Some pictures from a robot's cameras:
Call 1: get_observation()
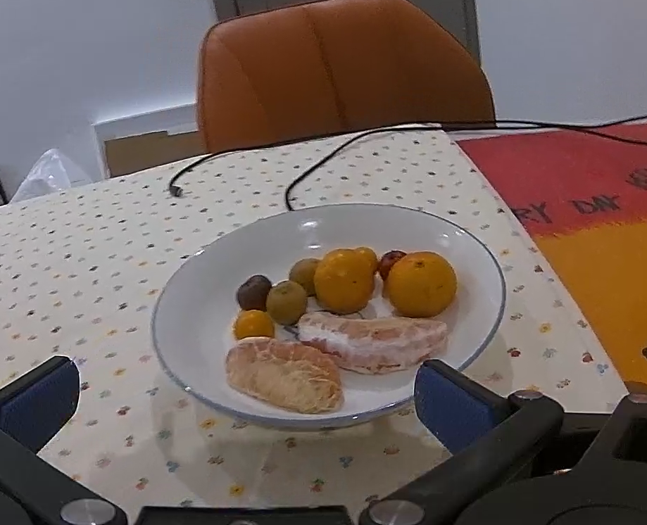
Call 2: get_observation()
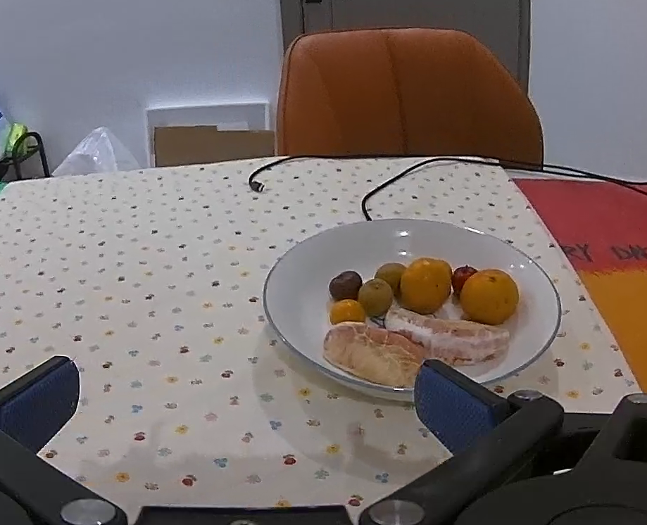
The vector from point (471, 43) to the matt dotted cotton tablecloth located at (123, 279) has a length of 71.7 cm.
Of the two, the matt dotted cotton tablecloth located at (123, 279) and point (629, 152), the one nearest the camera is the matt dotted cotton tablecloth located at (123, 279).
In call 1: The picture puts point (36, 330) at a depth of 37.0 cm.
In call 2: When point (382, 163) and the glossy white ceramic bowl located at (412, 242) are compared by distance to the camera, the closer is the glossy white ceramic bowl located at (412, 242).
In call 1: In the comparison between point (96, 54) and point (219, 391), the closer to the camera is point (219, 391).
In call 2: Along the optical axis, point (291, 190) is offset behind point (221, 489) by 35.3 cm.
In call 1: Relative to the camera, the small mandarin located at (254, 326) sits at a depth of 31.2 cm.
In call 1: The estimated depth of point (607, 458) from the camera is 6.8 cm.
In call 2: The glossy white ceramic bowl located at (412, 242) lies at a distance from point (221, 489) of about 26.1 cm.
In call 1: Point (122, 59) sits 164.7 cm from the camera.
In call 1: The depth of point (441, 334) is 29.1 cm.
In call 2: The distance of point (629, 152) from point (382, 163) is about 85.0 cm.
